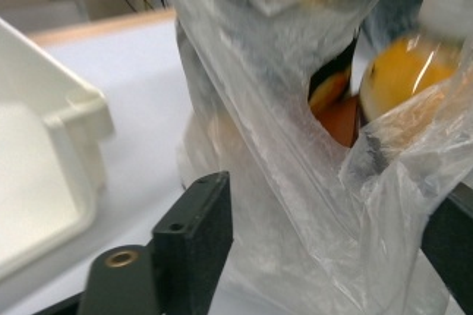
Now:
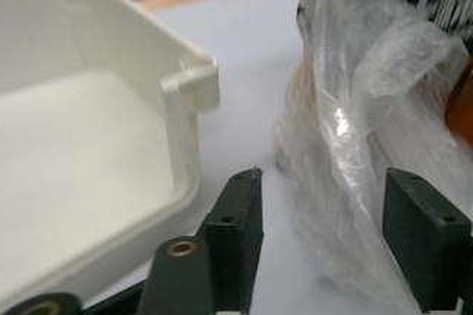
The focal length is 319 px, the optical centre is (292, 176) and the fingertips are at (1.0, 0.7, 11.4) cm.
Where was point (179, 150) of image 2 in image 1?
[71, 177]
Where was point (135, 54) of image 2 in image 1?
[39, 89]
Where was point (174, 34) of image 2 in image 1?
[67, 72]
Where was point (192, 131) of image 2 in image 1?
[91, 158]
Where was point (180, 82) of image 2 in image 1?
[65, 118]
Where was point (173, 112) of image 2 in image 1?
[60, 145]
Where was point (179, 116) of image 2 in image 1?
[68, 148]
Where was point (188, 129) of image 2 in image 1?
[79, 159]
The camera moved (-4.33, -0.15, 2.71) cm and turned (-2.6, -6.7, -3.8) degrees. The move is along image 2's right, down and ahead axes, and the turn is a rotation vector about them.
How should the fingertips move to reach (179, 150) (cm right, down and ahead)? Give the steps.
Match in image 1: (71, 177)
Lens distortion: small
Without the rotation = (71, 177) rotated by (2.6, 6.7, 3.8) degrees = (123, 150)
Shift in x = 123 - 179 = -56 px
Pixels from centre = 123 - 292 = -169 px
Depth = (focal length * move right - pixels from centre * move ahead) / shift = (319 * (-4.33) - (-169) * 2.71) / (-56) = (-1381.27 - (-457.99)) / (-56) = -923.28 / (-56) = 16.5 cm
Right of the camera = (x - centre x) * depth / focal length = (179 - 292) * 16.5 / 319 = -5.8 cm
Down from the camera = (y - centre y) * depth / focal length = (150 - 176) * 16.5 / 319 = -1.3 cm
Offset = (right, down, depth) - fingertips = (-5.8, -1.3, 16.5) - (1.0, 0.7, 11.4) = (-6.8, -2.0, 5.1) cm
Between the fingers? no
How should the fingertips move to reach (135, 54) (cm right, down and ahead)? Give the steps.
Match in image 1: (39, 89)
Lens distortion: small
Without the rotation = (39, 89) rotated by (2.6, 6.7, 3.8) degrees = (98, 66)
Shift in x = 98 - 135 = -37 px
Pixels from centre = 98 - 292 = -194 px
Depth = (focal length * move right - pixels from centre * move ahead) / shift = (319 * (-4.33) - (-194) * 2.71) / (-37) = (-1381.27 - (-525.74)) / (-37) = -855.53 / (-37) = 23.1 cm
Right of the camera = (x - centre x) * depth / focal length = (135 - 292) * 23.1 / 319 = -11.4 cm
Down from the camera = (y - centre y) * depth / focal length = (54 - 176) * 23.1 / 319 = -8.8 cm
Offset = (right, down, depth) - fingertips = (-11.4, -8.8, 23.1) - (1.0, 0.7, 11.4) = (-12.4, -9.5, 11.7) cm
Between the fingers? no
